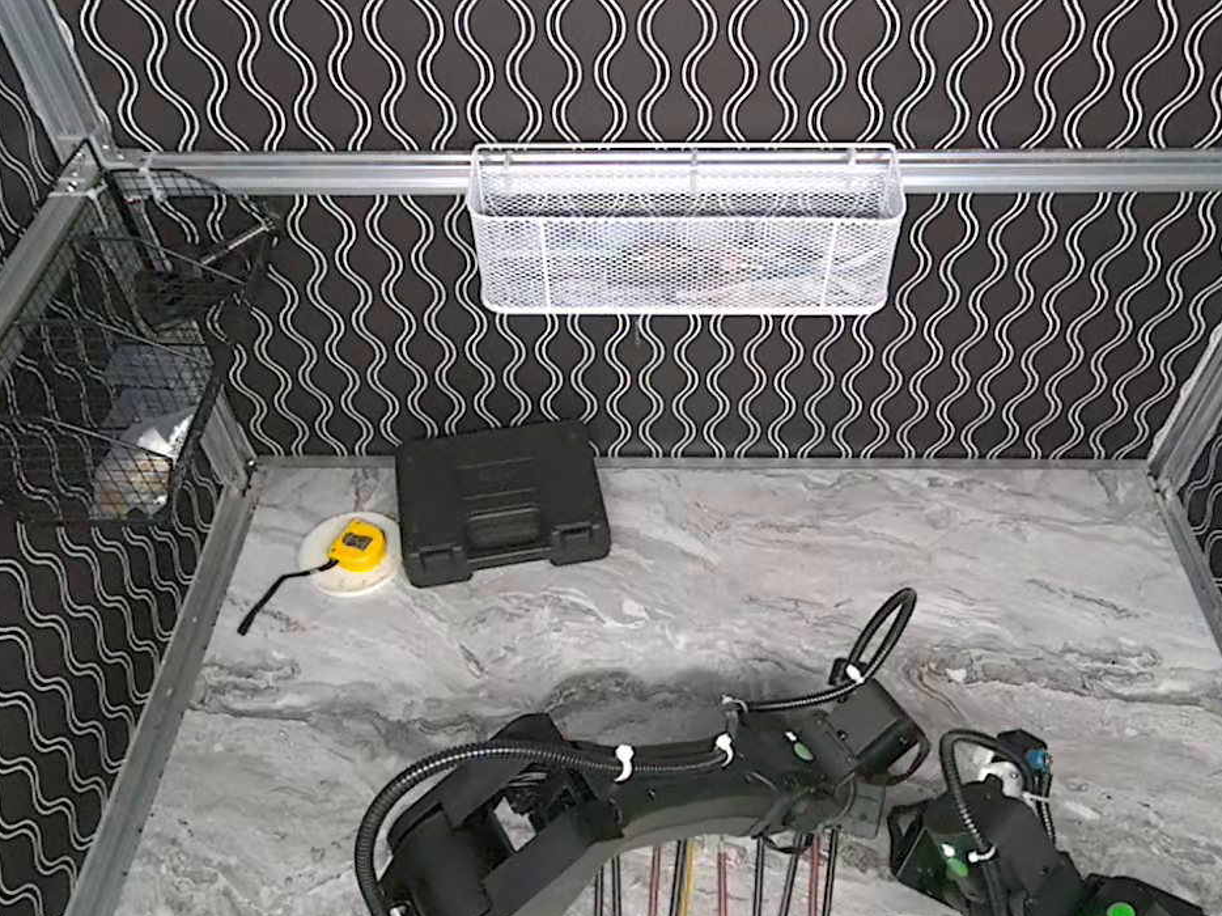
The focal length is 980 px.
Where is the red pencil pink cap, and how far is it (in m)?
(657, 855), 0.910 m
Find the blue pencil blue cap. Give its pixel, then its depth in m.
(759, 878), 0.897 m
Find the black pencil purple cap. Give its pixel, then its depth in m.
(827, 845), 0.917 m
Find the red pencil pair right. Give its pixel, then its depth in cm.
(817, 856), 91.2 cm
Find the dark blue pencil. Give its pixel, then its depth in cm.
(674, 904), 87.9 cm
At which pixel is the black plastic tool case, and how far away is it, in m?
(466, 500), 1.118 m
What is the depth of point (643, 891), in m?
0.895
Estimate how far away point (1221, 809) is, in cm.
94.3
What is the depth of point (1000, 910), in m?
0.636
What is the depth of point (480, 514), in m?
1.103
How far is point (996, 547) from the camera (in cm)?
115.7
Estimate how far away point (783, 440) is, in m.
1.255
